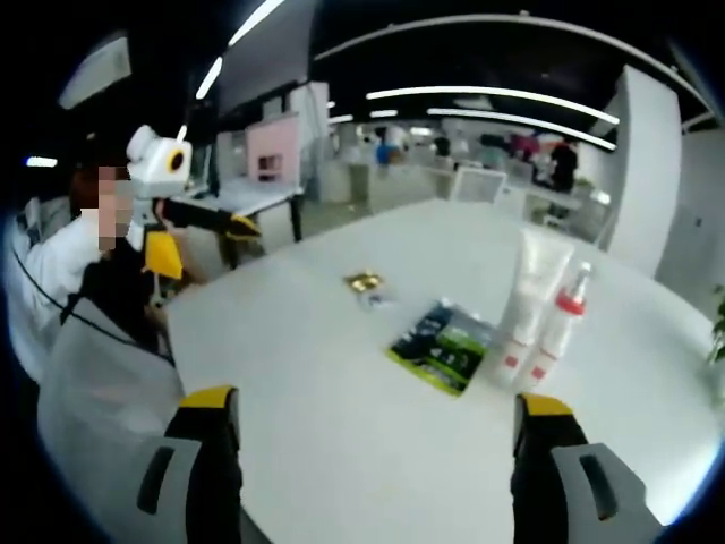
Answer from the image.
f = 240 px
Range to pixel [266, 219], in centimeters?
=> Maybe 185.3 centimeters.
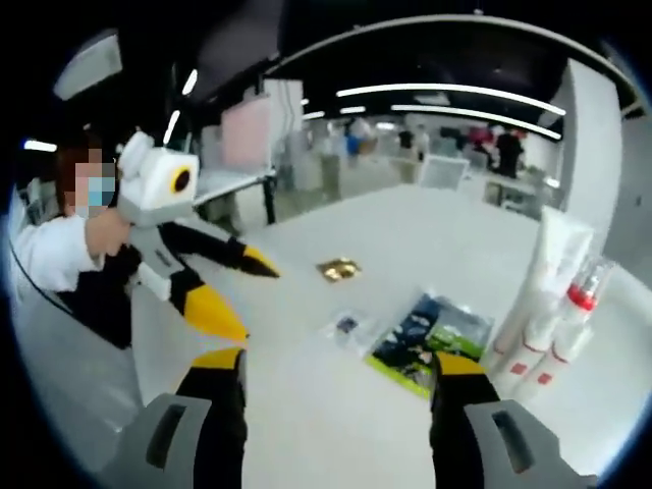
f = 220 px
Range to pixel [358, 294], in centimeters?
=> Maybe 31.9 centimeters.
